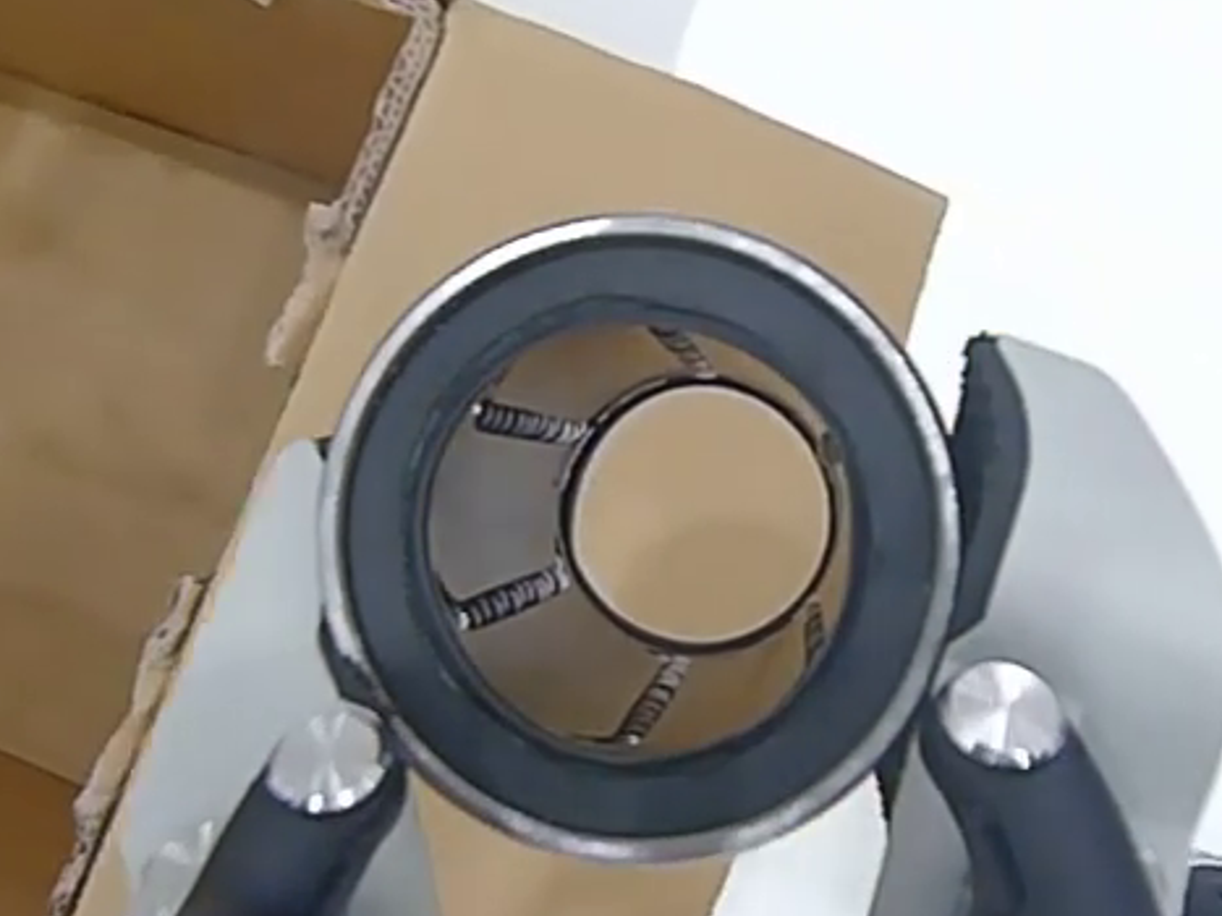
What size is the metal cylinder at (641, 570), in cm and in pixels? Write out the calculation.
Real span ≈ 4.9 cm
Opposite edges: (641, 218), (641, 859)
Span in pixels = 859 - 218 = 641 px
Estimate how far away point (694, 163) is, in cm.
27.6
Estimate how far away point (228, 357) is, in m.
0.426
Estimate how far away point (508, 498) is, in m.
0.113
